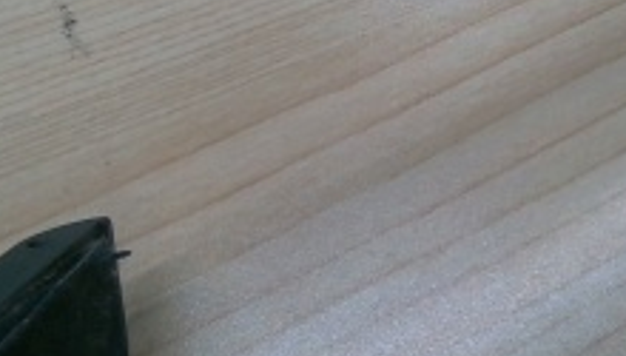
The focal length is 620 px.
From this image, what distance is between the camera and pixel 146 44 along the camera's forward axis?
12.7 cm

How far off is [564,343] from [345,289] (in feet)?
0.12

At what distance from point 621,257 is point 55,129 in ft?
0.34

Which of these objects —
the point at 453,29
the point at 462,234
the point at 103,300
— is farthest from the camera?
the point at 453,29

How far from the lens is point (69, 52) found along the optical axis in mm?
127

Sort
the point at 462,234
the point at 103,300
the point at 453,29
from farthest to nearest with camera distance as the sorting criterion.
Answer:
the point at 453,29 > the point at 462,234 > the point at 103,300

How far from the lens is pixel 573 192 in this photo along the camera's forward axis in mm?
104

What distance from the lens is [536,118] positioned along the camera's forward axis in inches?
4.41

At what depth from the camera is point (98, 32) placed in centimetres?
12.9

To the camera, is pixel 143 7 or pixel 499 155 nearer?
pixel 499 155

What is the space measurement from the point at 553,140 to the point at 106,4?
0.09 metres

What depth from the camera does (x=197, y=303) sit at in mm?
99

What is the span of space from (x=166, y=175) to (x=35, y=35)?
4.5 cm

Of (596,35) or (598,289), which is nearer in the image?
(598,289)

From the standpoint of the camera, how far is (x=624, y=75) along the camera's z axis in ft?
0.38

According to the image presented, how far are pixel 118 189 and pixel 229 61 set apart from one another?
0.03 m

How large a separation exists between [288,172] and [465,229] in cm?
3.2

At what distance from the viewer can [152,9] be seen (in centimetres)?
13.1

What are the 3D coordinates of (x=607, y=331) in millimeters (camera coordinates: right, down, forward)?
(46, 24, 92)

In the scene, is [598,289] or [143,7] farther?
[143,7]

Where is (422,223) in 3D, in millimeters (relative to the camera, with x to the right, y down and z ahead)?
(19, 8, 103)

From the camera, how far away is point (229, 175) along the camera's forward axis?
11.1 centimetres

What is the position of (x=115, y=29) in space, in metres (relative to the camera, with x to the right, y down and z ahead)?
(-0.040, -0.030, 0.129)
